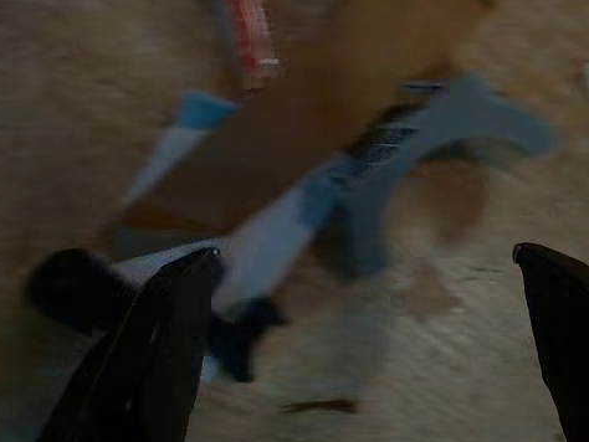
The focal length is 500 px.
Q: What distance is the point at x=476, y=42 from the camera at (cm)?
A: Its depth is about 14.0 centimeters.
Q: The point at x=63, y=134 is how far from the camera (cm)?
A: About 15.0 centimeters.
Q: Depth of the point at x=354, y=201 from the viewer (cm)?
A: 13.9 centimeters.
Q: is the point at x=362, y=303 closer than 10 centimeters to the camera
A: no
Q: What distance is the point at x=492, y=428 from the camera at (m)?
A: I'd say 0.156 meters.
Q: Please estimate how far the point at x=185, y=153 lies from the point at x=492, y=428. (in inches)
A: 4.9 inches or so.
